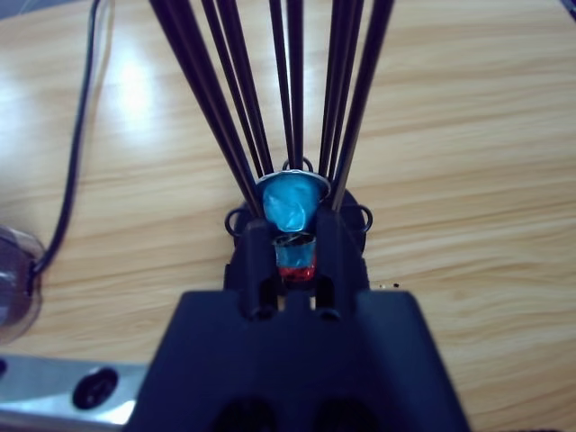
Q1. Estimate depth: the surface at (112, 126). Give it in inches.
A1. 10.5 inches

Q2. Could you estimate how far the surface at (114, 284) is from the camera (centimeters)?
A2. 21.8 centimeters

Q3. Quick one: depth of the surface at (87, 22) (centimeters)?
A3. 31.4 centimeters

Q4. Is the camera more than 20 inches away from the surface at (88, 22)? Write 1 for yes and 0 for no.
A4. 0

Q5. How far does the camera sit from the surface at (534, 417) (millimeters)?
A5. 186 millimeters

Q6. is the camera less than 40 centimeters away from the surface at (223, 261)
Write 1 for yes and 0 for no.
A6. 1

